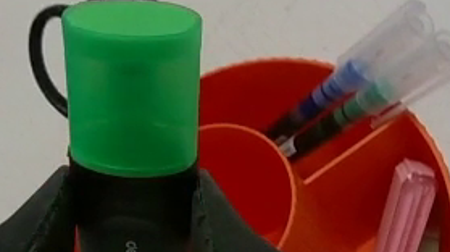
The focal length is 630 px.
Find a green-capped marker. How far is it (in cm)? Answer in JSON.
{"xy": [131, 49], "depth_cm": 11.5}
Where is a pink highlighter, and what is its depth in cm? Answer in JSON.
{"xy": [413, 184], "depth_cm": 21.1}
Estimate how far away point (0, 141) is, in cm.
46.0
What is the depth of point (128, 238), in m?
0.135
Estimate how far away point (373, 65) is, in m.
0.212
